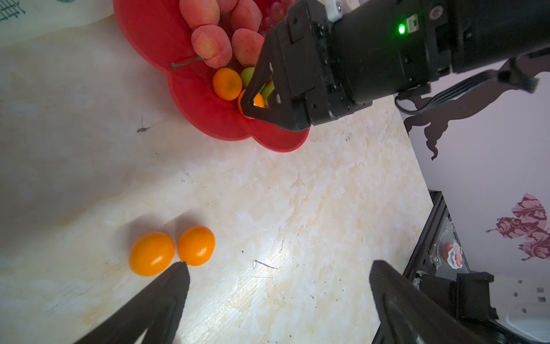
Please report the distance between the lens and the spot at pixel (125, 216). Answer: 169 millimeters from the camera.
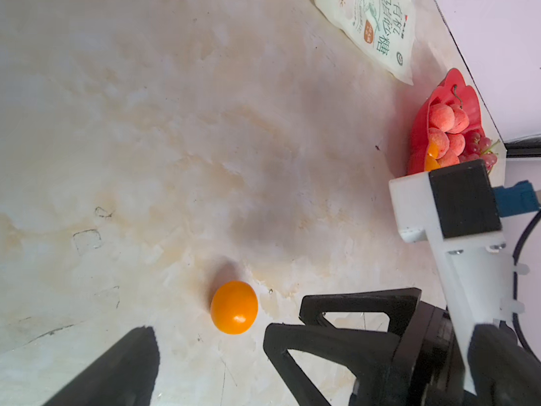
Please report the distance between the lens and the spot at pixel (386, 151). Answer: 399 millimeters from the camera.
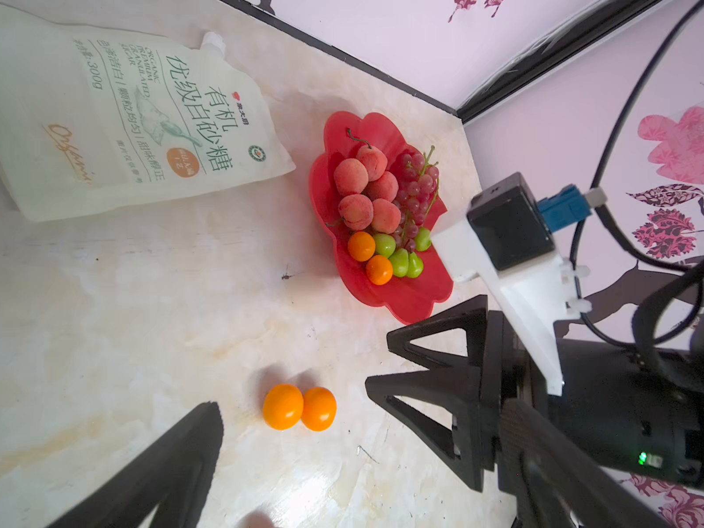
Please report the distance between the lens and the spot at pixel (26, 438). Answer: 168 millimeters from the camera.
